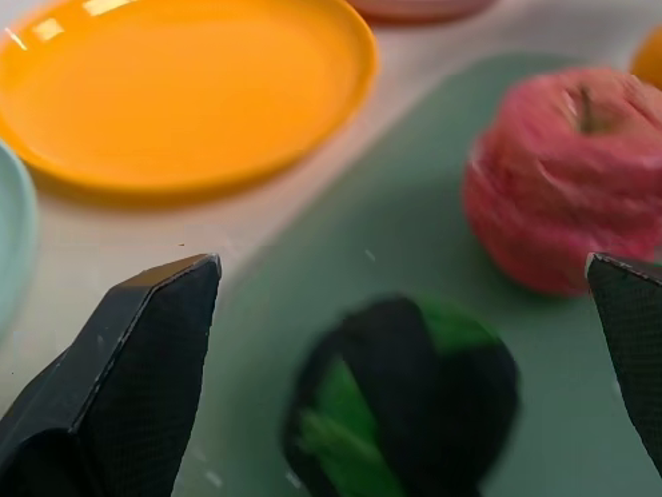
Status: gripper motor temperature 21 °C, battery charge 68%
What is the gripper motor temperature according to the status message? 21 °C
Give me the range from the camera to the apple near (579, 178). Answer in a sentence. The z-distance from the camera to the apple near (579, 178) is 15.0 cm.
Which is farther from the spot the photo was taken from, the point near (397, 429) or point (323, 67)? Answer in a sentence. As for the point near (397, 429) and point (323, 67), the farther away is point (323, 67).
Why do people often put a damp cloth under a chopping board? It stops the board from sliding around while they cut.
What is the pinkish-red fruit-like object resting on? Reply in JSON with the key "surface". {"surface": "a flat, muted green surface"}
Distance between the point near (397, 429) and the apple near (579, 178) please
Answer in a sentence. The distance from the point near (397, 429) to the apple near (579, 178) is 9.1 cm.
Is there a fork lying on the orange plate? No, there isn't.
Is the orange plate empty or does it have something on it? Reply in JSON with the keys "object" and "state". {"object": "orange plate", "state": "empty"}
